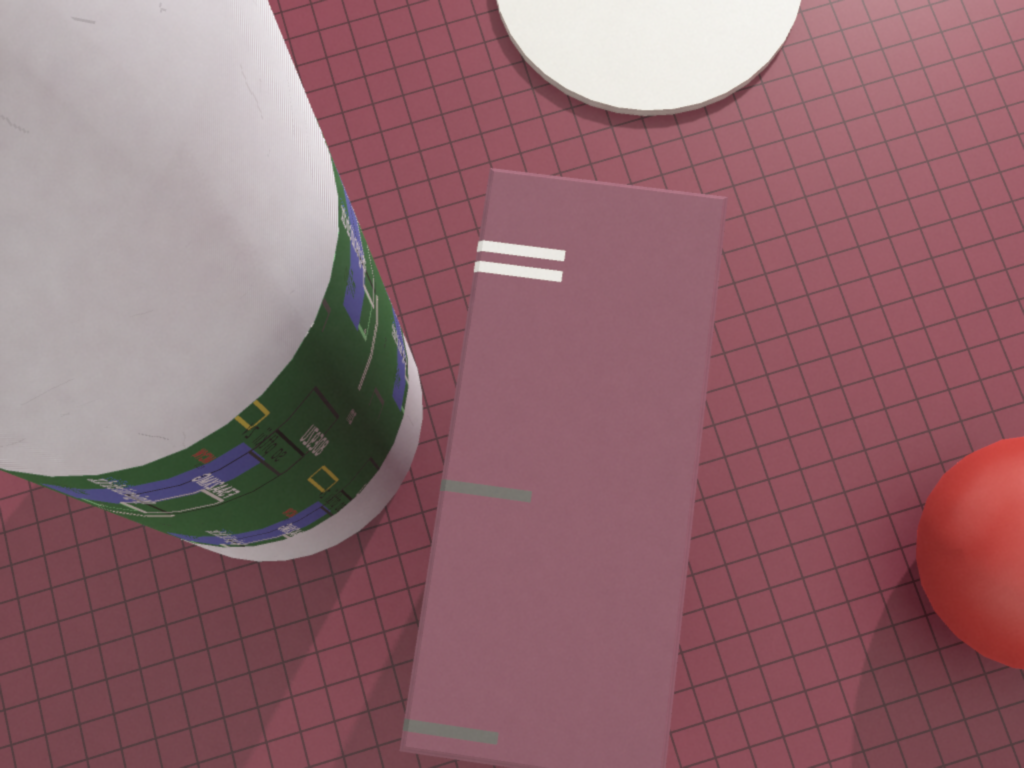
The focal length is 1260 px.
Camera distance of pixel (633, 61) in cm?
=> Depth: 38.8 centimeters.
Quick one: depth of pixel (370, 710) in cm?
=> It's about 34.9 centimeters away.
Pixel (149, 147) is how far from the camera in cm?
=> Looks like 13.5 centimeters.
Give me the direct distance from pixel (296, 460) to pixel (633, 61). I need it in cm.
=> I get 19.3 centimeters.
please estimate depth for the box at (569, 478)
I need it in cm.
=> That's 18.4 centimeters.
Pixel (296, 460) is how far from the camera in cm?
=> Roughly 25.7 centimeters from the viewpoint.
